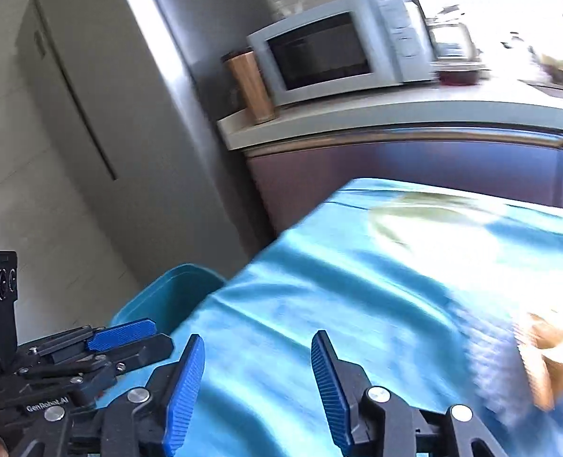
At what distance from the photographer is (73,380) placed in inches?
4.19

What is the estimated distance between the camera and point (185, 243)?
92.4 cm

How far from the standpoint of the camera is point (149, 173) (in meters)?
0.793

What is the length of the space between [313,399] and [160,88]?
0.687m

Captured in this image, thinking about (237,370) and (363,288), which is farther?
(363,288)

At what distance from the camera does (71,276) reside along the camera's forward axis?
1068mm

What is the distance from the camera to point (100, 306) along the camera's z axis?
1.178 m

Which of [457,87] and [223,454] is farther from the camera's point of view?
[457,87]

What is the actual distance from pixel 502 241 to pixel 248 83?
24.40 inches

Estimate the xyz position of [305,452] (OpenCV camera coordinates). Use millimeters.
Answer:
(17, 128, 131)

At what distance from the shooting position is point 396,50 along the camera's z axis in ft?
1.823

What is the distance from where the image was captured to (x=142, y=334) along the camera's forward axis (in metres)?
0.208

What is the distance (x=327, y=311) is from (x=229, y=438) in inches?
5.01

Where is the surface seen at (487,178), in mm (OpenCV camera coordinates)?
(387, -108, 443)

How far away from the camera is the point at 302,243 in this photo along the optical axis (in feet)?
1.033

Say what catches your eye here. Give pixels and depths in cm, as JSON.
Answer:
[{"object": "grey fridge", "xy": [103, 108], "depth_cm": 71.9}]

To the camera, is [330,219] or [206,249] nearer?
[330,219]

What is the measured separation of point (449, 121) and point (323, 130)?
0.840ft
